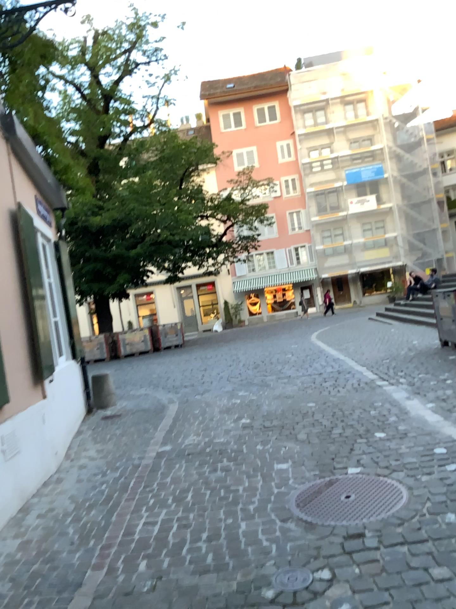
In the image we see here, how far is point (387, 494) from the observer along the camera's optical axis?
9.86 feet

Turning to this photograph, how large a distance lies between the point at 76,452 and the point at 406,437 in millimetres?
2926

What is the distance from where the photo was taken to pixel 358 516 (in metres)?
2.80

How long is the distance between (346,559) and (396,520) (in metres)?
0.45

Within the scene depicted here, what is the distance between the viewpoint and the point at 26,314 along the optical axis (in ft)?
14.0

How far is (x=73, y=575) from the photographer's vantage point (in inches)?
103

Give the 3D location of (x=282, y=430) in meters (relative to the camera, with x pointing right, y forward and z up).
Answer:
(0.50, 4.57, -1.20)

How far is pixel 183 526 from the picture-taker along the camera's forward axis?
299 centimetres

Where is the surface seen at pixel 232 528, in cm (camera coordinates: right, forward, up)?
(3, 287, -131)

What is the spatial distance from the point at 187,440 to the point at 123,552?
188cm

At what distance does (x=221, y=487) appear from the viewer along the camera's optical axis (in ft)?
11.4

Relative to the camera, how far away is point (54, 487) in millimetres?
3861

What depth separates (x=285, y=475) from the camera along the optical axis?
11.5 ft

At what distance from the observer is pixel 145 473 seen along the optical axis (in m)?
3.98

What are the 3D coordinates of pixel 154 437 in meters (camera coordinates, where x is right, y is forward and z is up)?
(-0.70, 4.89, -1.35)
